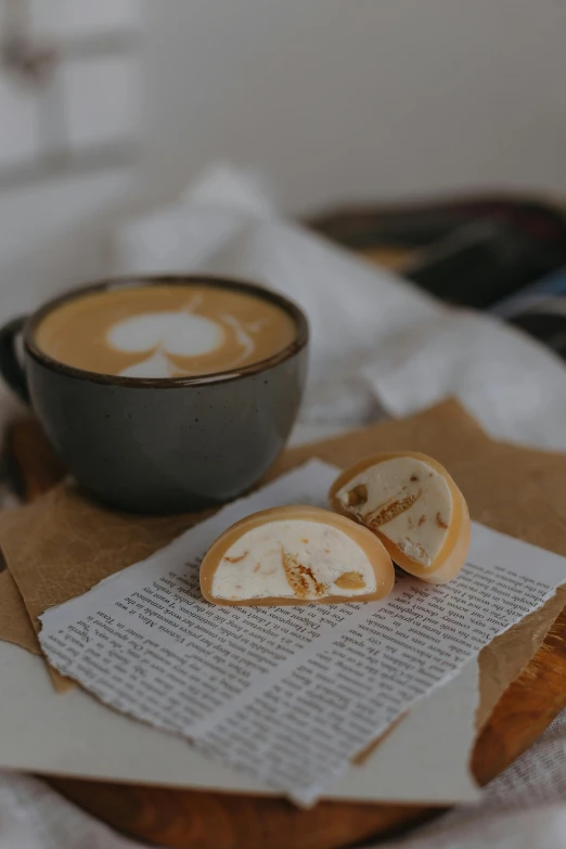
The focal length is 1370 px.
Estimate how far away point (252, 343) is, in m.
0.432
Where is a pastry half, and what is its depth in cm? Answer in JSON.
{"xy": [296, 560], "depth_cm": 37.8}
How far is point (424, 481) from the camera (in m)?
0.389
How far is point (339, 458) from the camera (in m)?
0.465
